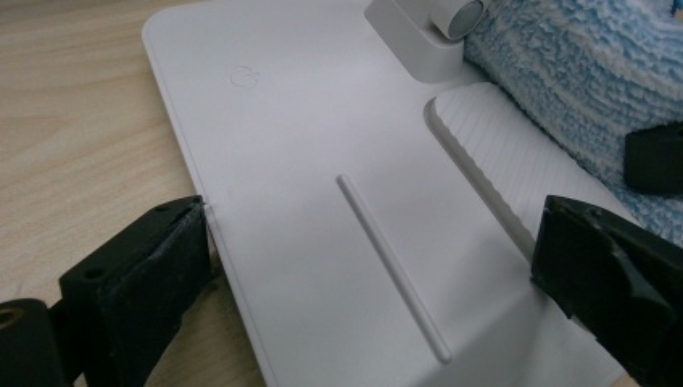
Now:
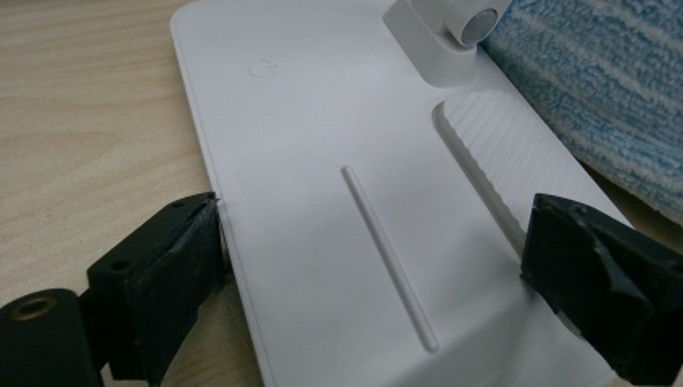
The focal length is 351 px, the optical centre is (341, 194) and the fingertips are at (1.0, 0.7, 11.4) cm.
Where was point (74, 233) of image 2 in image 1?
[21, 215]
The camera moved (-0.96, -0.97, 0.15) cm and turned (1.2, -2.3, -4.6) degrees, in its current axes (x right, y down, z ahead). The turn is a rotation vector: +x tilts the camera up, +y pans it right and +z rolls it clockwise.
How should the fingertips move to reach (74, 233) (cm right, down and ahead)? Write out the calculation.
Same point in image 1: (21, 215)
Lens distortion: small
With the camera's turn undone = (21, 215) rotated by (-1.2, 2.3, 4.6) degrees = (45, 197)
Parallax in y = 197 - 233 = -36 px
Pixels from centre = 197 - 194 = 3 px
Depth = (focal length * move down - pixels from centre * move ahead) / parallax = (351 * (-0.97) - 3 * 0.15) / (-36) = (-340.47 - 0.45) / (-36) = -340.92 / (-36) = 9.5 cm
Right of the camera = (x - centre x) * depth / focal length = (74 - 341) * 9.5 / 351 = -7.2 cm
Down from the camera = (y - centre y) * depth / focal length = (233 - 194) * 9.5 / 351 = 1.1 cm
From the fingertips = (right, down, depth) - fingertips = (-7.2, 1.1, 9.5) - (1.0, 0.7, 11.4) = (-8.2, 0.4, -1.9) cm
Would closing now pinch that exact spot? no
